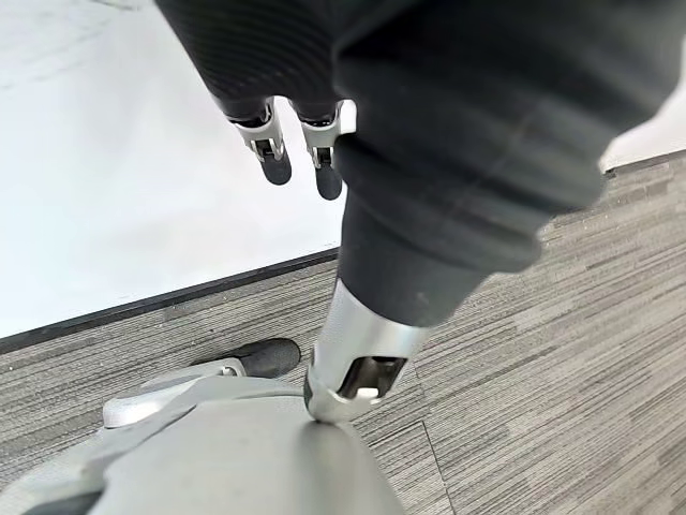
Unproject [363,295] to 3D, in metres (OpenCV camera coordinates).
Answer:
(0.003, 0.004, 0.067)

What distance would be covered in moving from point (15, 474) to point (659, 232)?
1358mm

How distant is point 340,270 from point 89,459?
14.2cm

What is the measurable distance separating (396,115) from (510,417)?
743 millimetres

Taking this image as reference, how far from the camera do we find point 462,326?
0.65m

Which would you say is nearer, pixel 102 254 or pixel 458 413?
pixel 102 254

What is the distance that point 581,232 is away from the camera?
0.77 metres

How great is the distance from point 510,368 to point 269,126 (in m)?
0.69

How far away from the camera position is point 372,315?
0.223 feet

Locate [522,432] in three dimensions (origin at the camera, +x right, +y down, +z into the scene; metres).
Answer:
(0.339, 0.307, 0.659)

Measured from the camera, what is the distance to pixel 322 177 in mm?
167

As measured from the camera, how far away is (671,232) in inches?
34.24

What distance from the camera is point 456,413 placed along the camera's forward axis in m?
0.62

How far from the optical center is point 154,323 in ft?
1.68

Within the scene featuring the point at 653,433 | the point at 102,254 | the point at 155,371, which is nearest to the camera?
the point at 102,254

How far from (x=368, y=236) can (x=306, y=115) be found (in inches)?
3.25

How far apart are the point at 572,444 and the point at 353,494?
31.80 inches

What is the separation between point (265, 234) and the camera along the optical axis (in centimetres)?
46.7

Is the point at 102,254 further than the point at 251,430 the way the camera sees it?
Yes

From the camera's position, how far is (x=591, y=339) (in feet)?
2.43

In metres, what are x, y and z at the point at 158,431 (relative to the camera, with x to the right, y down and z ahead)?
(-0.083, 0.068, 0.147)

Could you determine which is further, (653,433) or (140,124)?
(653,433)

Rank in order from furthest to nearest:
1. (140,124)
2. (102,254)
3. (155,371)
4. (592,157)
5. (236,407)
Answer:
(155,371)
(102,254)
(140,124)
(236,407)
(592,157)
